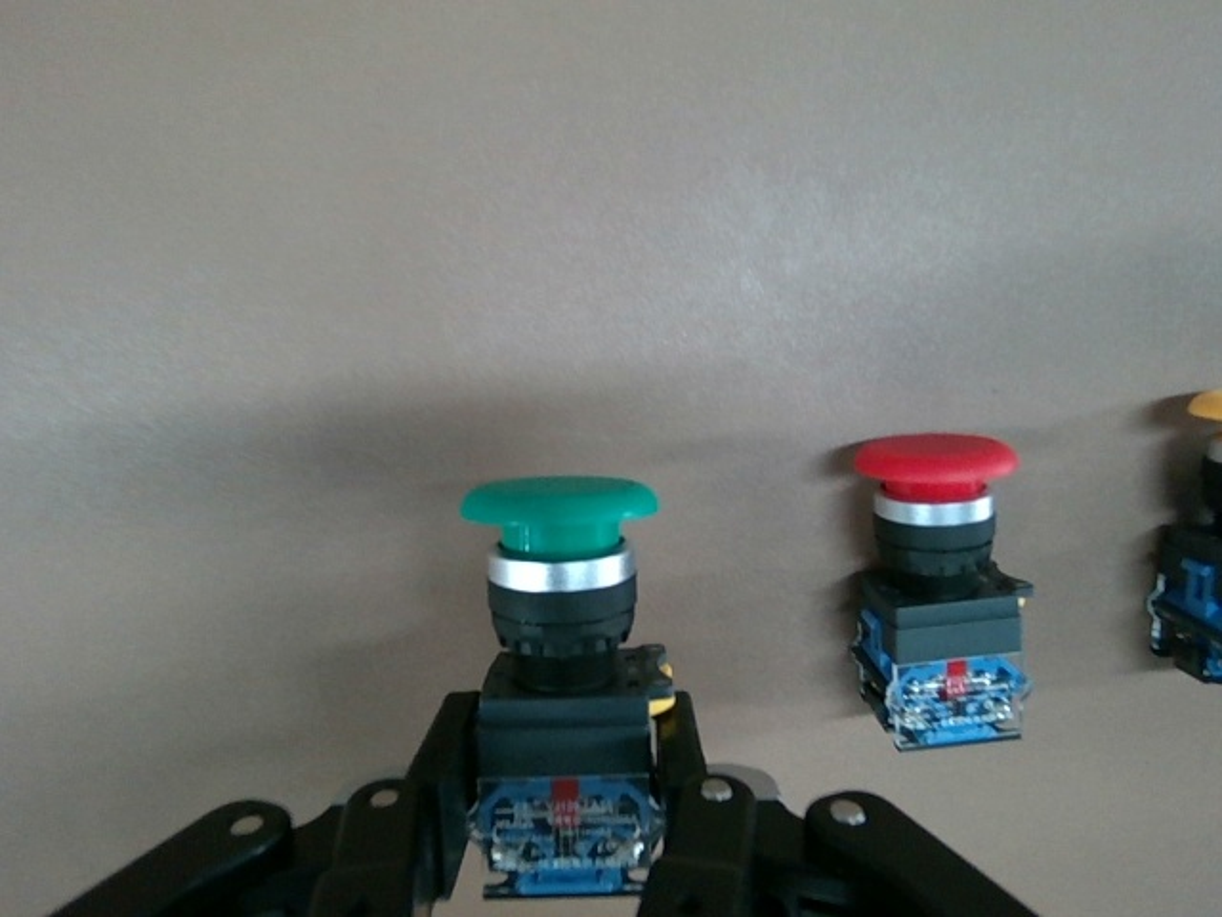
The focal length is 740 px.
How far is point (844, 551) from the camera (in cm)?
20.6
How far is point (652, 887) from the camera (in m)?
0.09
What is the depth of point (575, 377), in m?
0.20
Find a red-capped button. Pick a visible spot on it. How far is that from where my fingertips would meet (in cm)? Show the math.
Where the fingertips would meet: at (566, 730), depth ~ 16.4 cm
Red-capped button: at (923, 467), depth ~ 17.9 cm
Forward = object depth - fingertip depth = 17.9 - 16.4 = 1.5 cm
Right of the fingertips ~ 8.6 cm
Down from the fingertips ~ -5.8 cm
Straight-line distance = sqrt(forward**2 + right**2 + down**2) = sqrt(1.5**2 + 8.6**2 + (-5.8)**2) = 10.5 cm
